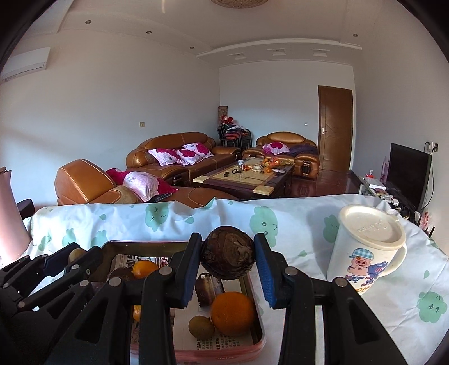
Can I get the width of the dark brown wrinkled fruit at x=228, y=254? Answer: Approx. 1.4 in
How far are the white cartoon mug at x=370, y=248 and the dark brown wrinkled fruit at x=228, y=254 from each other? Answer: Approx. 5.7 in
